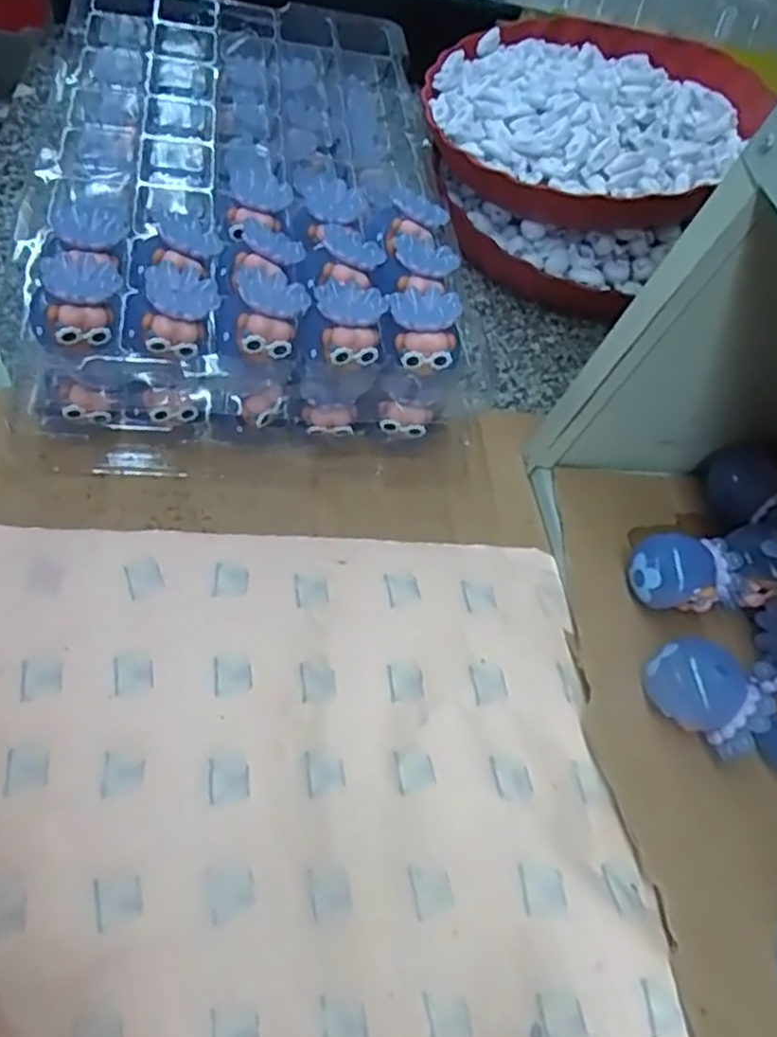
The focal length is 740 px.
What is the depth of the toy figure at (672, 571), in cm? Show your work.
Edges: (626, 571), (730, 572)
Real span ≈ 5.6 cm
Apparent span = √((730 − 626)² + (572 − 571)²) = 104 px
Distance = focal length × real span ÷ apparent span = 740 × 5.6 ÷ 104 = 39.8 cm
